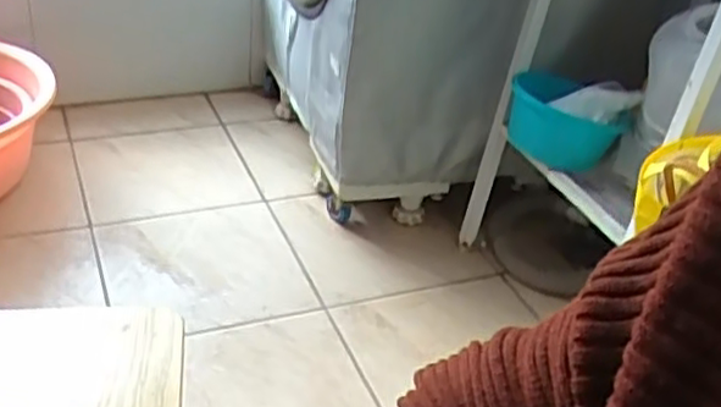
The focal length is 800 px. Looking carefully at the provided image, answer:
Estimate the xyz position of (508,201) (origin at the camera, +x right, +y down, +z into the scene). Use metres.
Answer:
(0.261, -0.004, 1.426)

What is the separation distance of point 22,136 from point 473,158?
0.765 meters

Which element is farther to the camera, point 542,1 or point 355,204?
point 355,204

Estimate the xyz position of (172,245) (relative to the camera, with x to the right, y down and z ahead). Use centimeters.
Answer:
(-31.0, 6.8, 131.3)

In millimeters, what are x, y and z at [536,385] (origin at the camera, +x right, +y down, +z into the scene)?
(70, 72, 322)

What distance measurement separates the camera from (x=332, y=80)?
133.3 cm

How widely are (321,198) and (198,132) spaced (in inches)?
13.78

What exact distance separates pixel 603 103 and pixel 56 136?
39.87 inches

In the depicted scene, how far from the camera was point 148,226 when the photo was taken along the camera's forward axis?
133.6 centimetres

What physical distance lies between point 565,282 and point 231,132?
73.4cm

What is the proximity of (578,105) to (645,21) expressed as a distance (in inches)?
12.56

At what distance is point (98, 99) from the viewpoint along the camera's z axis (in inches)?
65.58

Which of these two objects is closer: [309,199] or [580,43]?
[580,43]

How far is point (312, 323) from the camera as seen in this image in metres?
1.185

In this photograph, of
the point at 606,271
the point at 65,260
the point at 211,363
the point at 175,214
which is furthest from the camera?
the point at 175,214

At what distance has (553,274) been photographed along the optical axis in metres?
1.340

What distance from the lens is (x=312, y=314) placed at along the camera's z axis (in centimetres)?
120.7

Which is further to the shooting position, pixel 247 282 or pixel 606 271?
pixel 247 282

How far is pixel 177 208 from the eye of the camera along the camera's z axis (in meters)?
1.388

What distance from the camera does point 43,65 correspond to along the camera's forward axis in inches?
55.29

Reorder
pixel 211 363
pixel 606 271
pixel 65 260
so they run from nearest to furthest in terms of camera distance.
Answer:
pixel 606 271, pixel 211 363, pixel 65 260

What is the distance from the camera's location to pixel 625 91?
114.7 centimetres

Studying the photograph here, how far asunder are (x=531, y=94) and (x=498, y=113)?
118 mm
